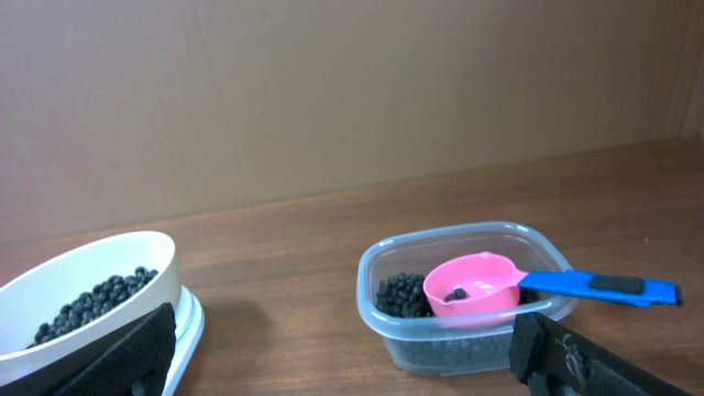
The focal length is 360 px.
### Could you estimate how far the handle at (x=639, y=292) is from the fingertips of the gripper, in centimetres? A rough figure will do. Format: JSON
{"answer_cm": 20}

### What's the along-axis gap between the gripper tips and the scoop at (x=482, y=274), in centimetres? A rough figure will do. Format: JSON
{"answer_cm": 18}

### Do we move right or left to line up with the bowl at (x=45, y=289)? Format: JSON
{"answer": "left"}

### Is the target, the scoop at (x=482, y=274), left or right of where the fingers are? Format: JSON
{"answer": "right"}

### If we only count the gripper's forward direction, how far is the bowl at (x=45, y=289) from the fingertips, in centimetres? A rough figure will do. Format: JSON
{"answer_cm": 21}

